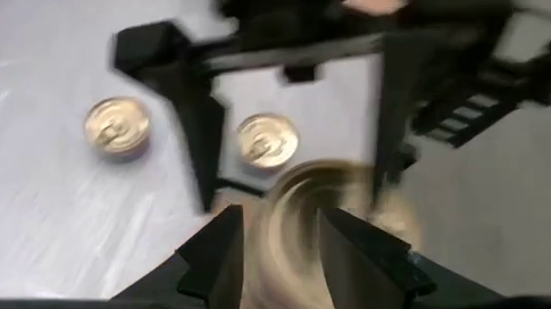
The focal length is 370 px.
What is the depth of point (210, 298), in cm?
6.1
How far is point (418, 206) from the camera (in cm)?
147.6
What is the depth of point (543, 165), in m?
1.664
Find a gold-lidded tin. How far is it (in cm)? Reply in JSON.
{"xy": [118, 118], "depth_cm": 50.1}
